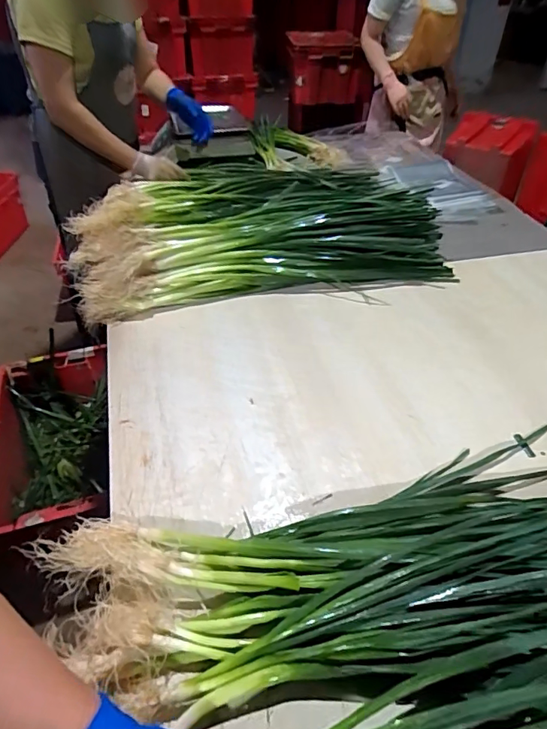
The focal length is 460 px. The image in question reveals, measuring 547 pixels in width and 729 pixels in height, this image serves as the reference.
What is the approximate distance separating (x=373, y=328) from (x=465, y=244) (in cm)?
39.9

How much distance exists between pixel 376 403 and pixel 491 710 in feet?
1.297

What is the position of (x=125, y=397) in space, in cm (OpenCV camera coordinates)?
(-22.8, 5.0, 71.5)

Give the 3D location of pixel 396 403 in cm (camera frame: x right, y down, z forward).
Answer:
(18.8, 5.9, 70.9)

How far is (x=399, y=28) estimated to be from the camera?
2.019m

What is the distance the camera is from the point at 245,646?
441mm

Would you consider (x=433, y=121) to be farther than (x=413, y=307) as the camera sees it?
Yes

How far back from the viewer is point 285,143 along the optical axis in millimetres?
1733

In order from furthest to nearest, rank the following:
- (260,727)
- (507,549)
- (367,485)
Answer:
(367,485) > (507,549) > (260,727)

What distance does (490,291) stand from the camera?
944 millimetres

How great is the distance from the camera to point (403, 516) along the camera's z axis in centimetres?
53.3

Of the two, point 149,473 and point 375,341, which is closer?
point 149,473

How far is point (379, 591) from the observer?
467 millimetres

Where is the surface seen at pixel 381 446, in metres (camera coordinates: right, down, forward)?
(0.150, 0.114, 0.645)

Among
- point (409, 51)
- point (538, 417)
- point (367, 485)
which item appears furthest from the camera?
point (409, 51)

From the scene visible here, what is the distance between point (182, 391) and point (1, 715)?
45.6cm

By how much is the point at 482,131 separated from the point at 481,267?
1.908 metres

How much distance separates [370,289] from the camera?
92.5 centimetres

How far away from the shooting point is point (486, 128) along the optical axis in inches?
96.42

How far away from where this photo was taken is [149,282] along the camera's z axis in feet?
2.858

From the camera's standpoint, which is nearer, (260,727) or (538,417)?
(260,727)

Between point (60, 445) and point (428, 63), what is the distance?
81.07 inches

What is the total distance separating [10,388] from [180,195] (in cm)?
86.0
